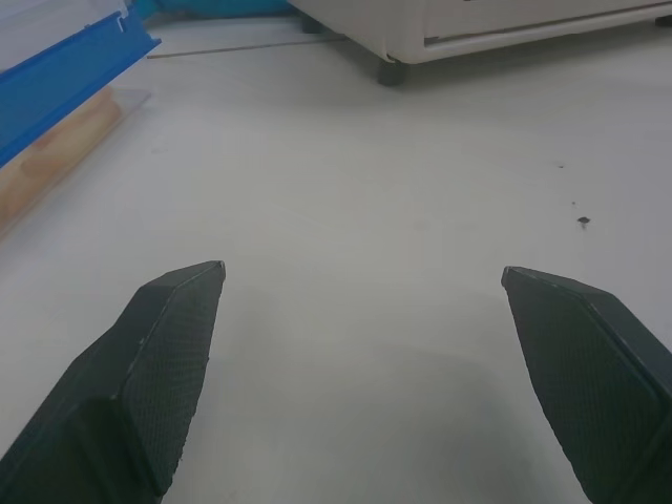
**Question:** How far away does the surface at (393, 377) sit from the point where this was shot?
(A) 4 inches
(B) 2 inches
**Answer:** A

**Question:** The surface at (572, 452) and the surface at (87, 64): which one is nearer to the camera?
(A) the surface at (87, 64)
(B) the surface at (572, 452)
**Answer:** B

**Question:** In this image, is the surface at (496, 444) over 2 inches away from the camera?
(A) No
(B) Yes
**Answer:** B

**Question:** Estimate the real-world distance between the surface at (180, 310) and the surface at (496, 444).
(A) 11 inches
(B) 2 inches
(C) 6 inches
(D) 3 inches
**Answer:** D

